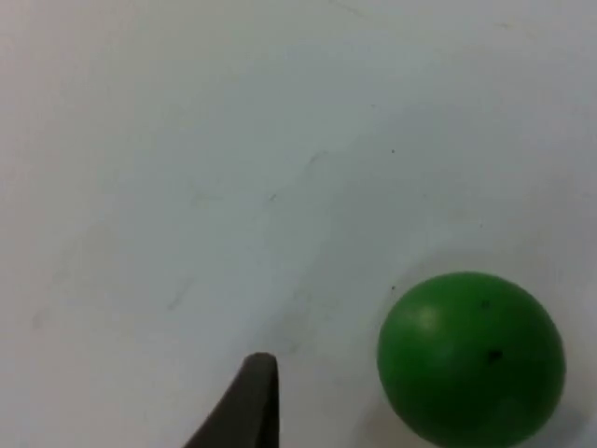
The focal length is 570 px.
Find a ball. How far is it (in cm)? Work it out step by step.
Pixel: (472, 359)
Edge pixels: (377, 359), (564, 359)
Span in the image = 564 - 377 = 187 px
Physical span ≈ 4.5 cm
Distance = focal length * physical span / span in the image = 570 * 4.5 / 187 = 13.7 cm
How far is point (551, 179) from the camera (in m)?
0.185
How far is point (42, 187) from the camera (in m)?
0.180
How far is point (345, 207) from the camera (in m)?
0.179
